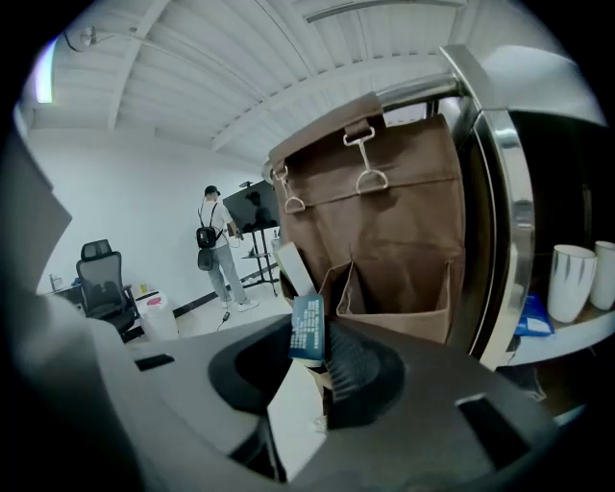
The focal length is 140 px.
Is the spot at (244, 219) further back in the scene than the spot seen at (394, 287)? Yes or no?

Yes

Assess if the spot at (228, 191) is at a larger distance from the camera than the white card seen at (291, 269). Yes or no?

Yes

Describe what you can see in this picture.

My gripper is holding a small item with a blue-green part in front of a brown hanging bag with pockets, in a white room where a person stands near a screen on a stand and there is a dark office chair.

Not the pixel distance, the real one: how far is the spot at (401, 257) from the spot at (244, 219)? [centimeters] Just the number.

233.7

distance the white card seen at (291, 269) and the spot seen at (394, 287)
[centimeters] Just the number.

12.9

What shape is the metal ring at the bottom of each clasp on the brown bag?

Each ring is shaped like a letter D.

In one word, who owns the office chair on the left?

Unknown

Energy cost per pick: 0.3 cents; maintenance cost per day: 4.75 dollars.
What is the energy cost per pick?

0.3 cents per pick

